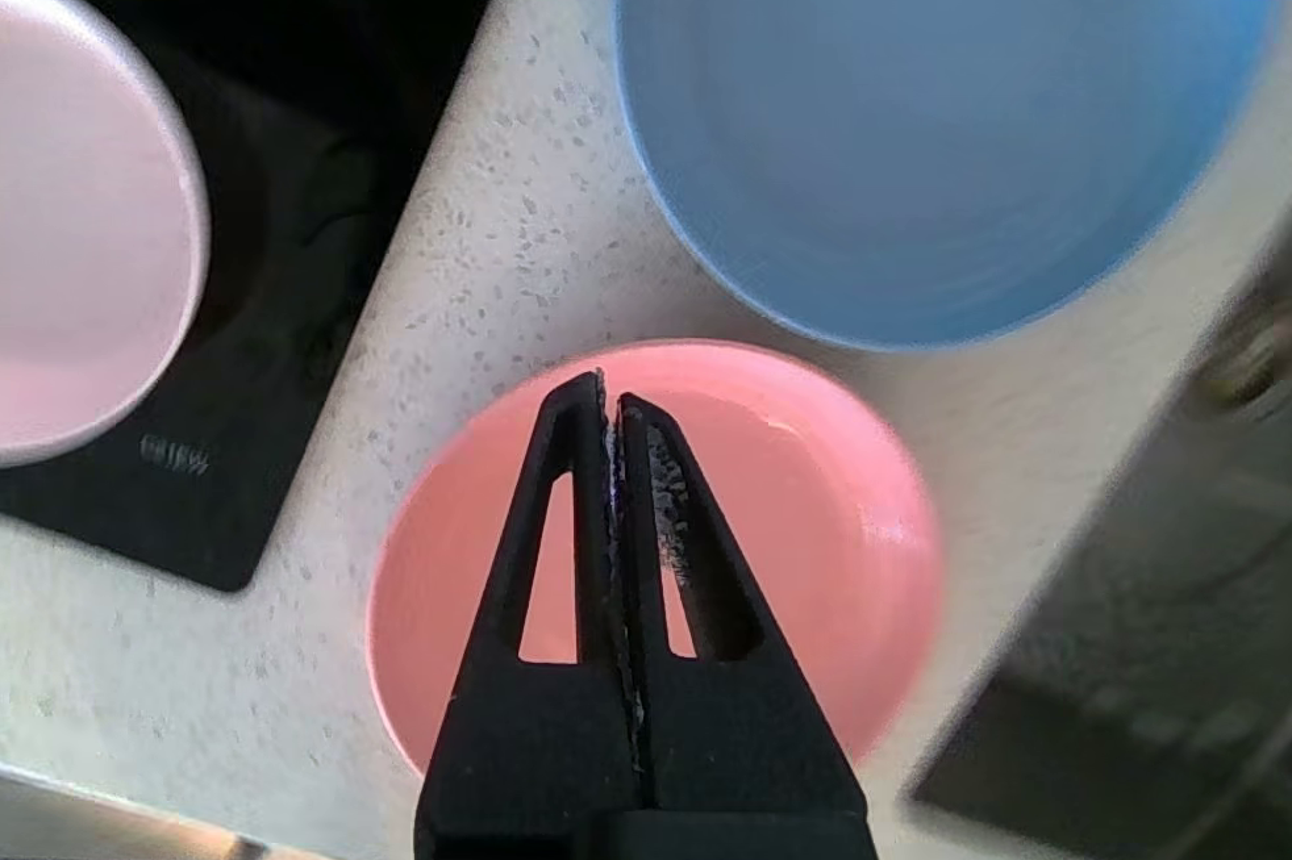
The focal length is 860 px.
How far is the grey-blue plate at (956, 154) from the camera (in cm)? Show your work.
Real span: about 18.8 cm
Endpoints: (640, 154), (1212, 154)
Apparent span = 1212 - 640 = 572 px
Distance = focal length * real span / apparent span = 860 * 18.8 / 572 = 28.3 cm
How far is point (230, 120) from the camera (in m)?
0.263
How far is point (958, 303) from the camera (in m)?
0.288
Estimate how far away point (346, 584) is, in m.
0.313
